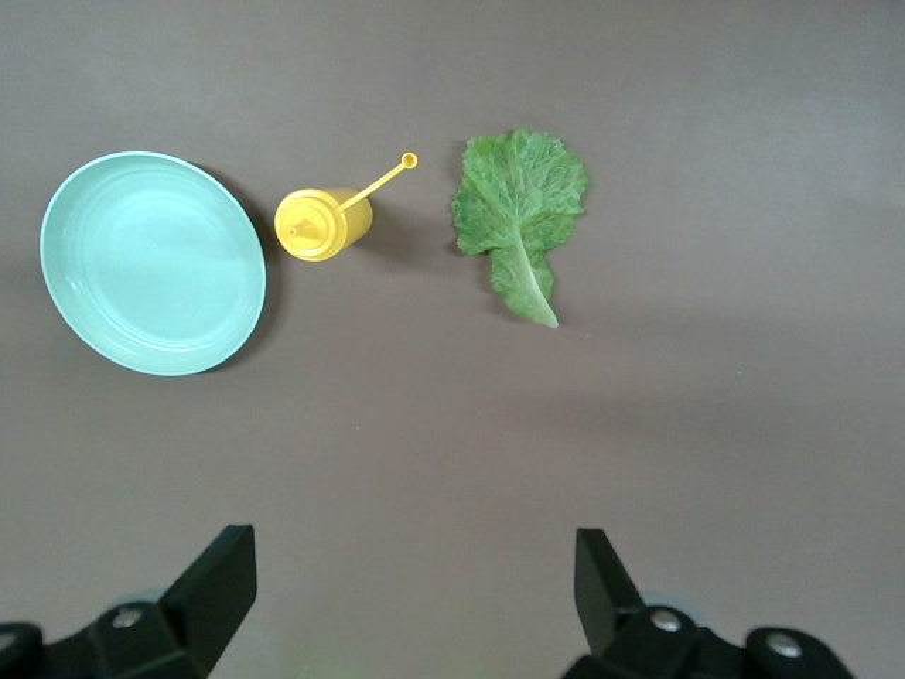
- Could the fingertips reach the mint-green plate at (153,265) only by traveling more than 20 centimeters in a straight line? Reply YES or NO.
- YES
- To place the ruffled green lettuce leaf at the yellow squeeze bottle, which direction across the image would it travel, left or right?
- left
- To move away from the yellow squeeze bottle, should the gripper go up or down in the image?
- down
- Does the gripper overshoot the yellow squeeze bottle with its fingertips when it advances 8.7 centimeters in its pointing direction? Reply YES or NO.
- NO
- Is the gripper's fingertip position short of the ruffled green lettuce leaf after moving 40 centimeters forward? Reply YES or NO.
- NO
